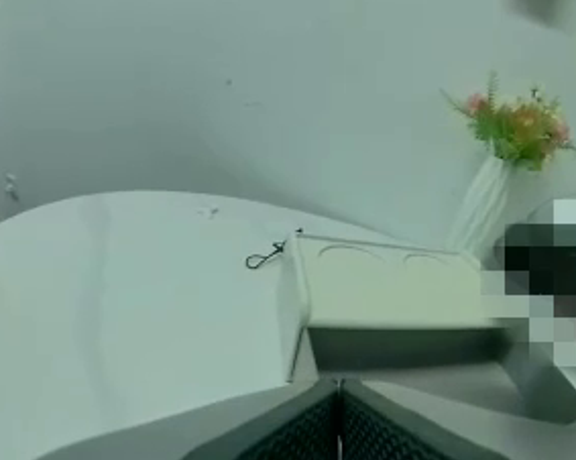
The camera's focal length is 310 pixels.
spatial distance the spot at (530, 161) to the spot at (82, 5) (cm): 117.6
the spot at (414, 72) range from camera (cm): 46.6
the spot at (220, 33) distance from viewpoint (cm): 58.8
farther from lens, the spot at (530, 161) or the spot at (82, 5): spot at (82, 5)
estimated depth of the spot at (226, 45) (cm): 59.1
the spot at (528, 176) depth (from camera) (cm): 43.6
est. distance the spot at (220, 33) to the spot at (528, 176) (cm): 66.8
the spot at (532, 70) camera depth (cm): 37.8
